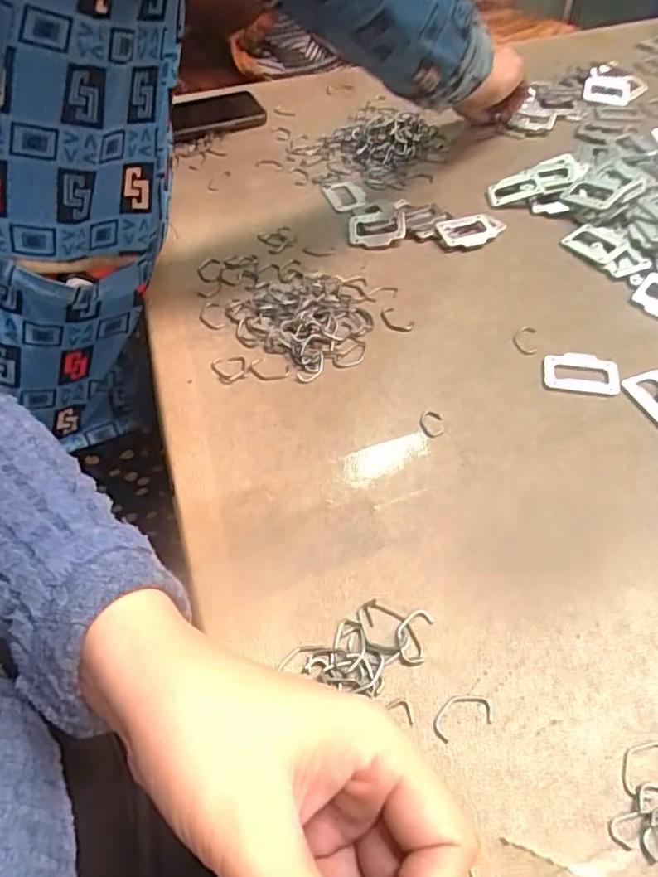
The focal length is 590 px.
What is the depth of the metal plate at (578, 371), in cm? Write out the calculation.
Opposite edges: (542, 369), (619, 377)
True size ~ 5.8 cm
Size in the image = sqrt((619 - 542)**2 + (377 - 369)**2) = 77 px
Distance = focal length * true size / size in the image = 590 * 5.8 / 77 = 44.4 cm
